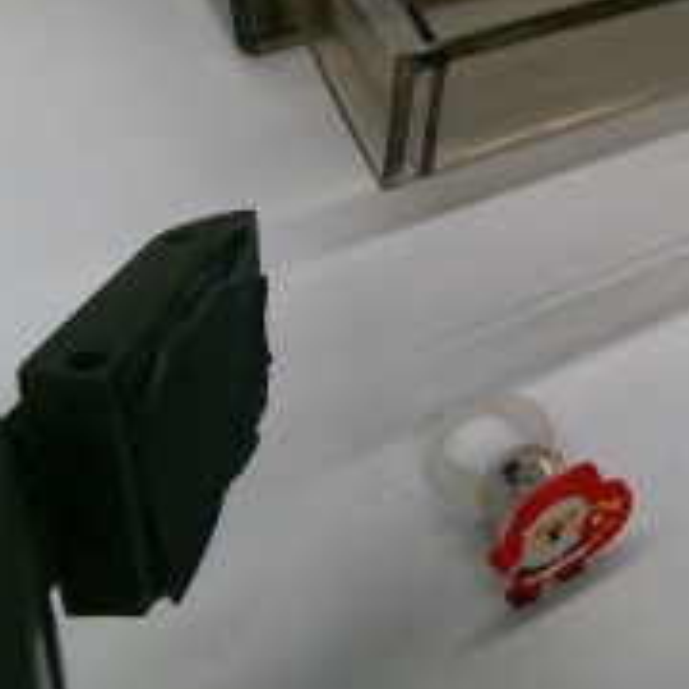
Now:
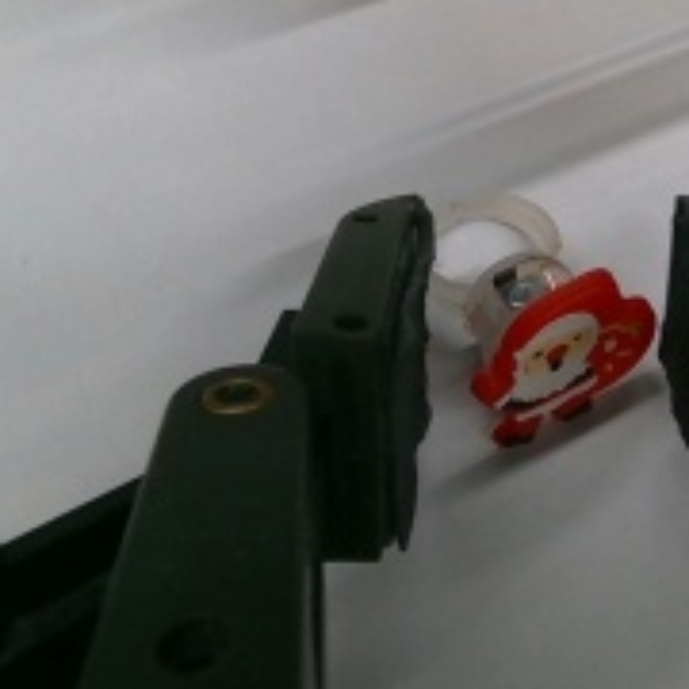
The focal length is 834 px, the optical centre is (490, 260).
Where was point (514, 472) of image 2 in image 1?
[524, 627]
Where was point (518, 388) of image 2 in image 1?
[526, 558]
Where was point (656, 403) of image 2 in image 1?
[640, 567]
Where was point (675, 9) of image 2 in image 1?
[647, 231]
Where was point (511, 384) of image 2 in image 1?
[520, 555]
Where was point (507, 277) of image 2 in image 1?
[513, 467]
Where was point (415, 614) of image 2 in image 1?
out of view
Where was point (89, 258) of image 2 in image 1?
hidden
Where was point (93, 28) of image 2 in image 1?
hidden
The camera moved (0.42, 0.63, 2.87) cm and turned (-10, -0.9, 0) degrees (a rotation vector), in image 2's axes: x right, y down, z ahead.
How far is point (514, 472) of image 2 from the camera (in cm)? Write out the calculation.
Same point in image 1: (524, 627)
Lens distortion: small
Corrected for the turn = (524, 627) rotated by (10, 0.9, 0) degrees = (535, 464)
Disparity in x = 535 - 514 = 21 px
Pixels from centre = 535 - 490 = 45 px
Depth = (focal length * move right - pixels from centre * move ahead) / disparity = (834 * 0.42 - 45 * 2.87) / 21 = (350.28 - 129.15) / 21 = 221.13 / 21 = 10.5 cm
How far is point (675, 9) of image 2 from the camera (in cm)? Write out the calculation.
Same point in image 1: (647, 231)
Lens distortion: small
Corrected for the turn = (647, 231) rotated by (10, 0.9, 0) degrees = (664, 83)
Disparity in y = 83 - 9 = 74 px
Pixels from centre = 83 - 260 = -177 px
Depth = (focal length * move down - pixels from centre * move ahead) / disparity = (834 * 0.63 - (-177) * 2.87) / 74 = (525.42 - (-507.99)) / 74 = 1033.41 / 74 = 14.0 cm
